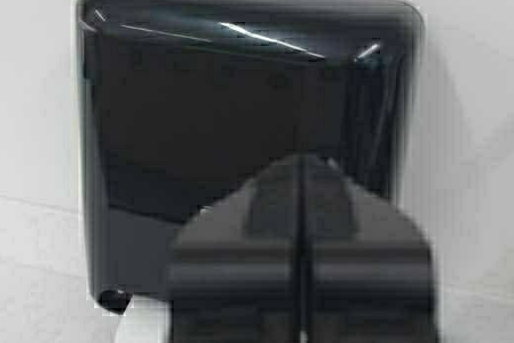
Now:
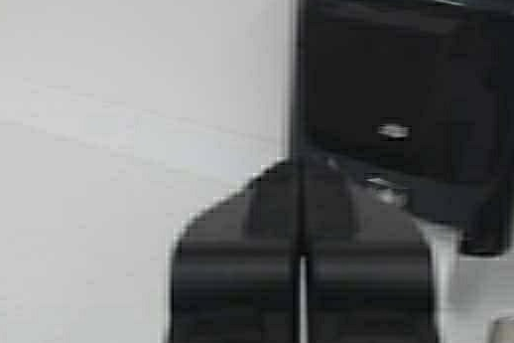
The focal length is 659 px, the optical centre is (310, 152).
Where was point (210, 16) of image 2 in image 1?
out of view
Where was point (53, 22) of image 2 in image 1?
out of view
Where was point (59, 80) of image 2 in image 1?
out of view
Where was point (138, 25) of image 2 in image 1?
out of view
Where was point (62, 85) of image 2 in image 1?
out of view
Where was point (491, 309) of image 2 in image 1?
out of view
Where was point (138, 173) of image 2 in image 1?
out of view
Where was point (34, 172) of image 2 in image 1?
out of view
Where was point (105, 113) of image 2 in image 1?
out of view
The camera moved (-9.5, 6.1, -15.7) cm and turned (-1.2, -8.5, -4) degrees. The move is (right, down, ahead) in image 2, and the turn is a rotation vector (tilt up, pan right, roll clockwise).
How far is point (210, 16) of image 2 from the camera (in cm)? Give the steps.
In image 1: out of view, so can't triangulate
Estimated depth ≈ 96.2 cm
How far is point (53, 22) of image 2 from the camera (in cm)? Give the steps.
In image 1: out of view, so can't triangulate
Estimated depth ≈ 106.9 cm
